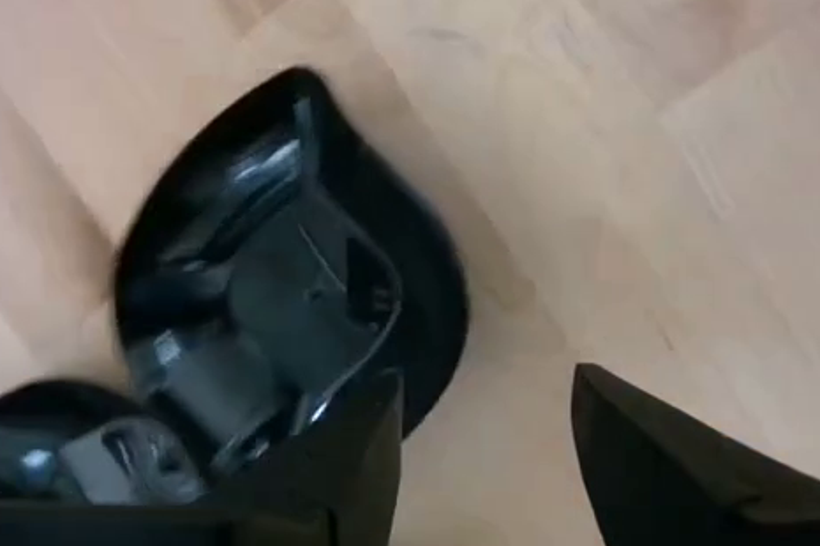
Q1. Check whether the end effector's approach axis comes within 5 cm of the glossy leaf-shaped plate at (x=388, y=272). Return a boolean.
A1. true

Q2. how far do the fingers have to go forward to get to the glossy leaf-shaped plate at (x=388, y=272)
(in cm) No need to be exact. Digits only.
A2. 5

